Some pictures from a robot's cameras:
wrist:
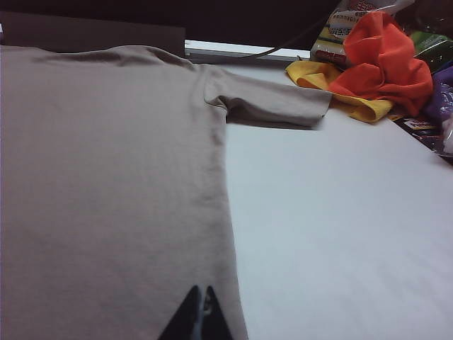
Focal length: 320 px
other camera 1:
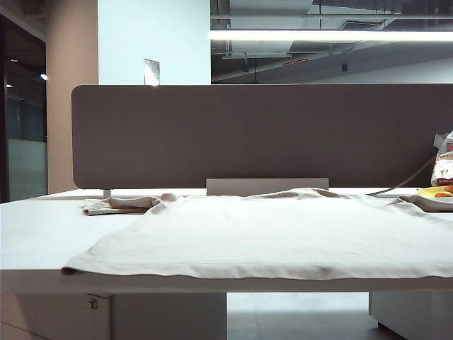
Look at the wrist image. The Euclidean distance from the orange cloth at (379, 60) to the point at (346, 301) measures 0.475 metres.
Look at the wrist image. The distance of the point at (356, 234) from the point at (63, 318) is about 0.255 metres.
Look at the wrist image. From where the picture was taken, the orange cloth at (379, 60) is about 0.578 metres away.
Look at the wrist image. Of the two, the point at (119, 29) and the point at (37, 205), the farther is the point at (119, 29).
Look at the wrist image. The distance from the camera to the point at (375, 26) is 0.594 metres.
